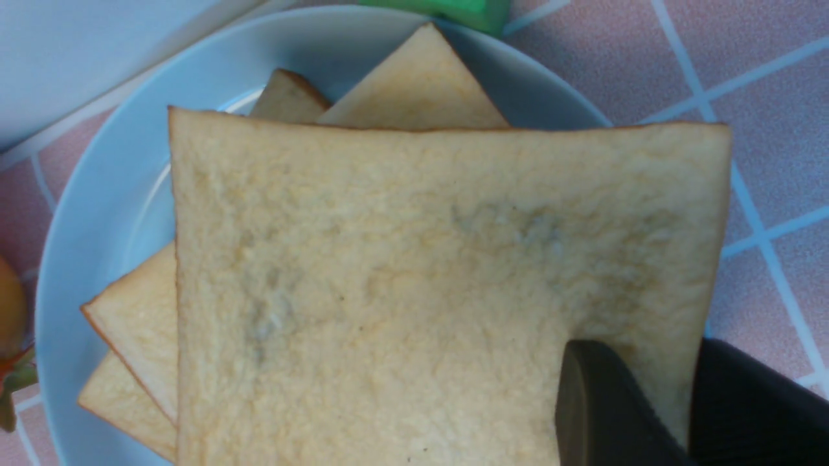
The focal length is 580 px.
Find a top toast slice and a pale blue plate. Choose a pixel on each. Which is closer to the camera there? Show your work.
Top toast slice: at (388, 292), depth ≈ 11.3 cm
Pale blue plate: at (83, 226), depth ≈ 17.8 cm
Compare the depths: 11.3 < 17.8
Closer: top toast slice
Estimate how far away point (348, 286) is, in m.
0.114
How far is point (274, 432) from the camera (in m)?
0.121
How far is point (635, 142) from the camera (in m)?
0.101
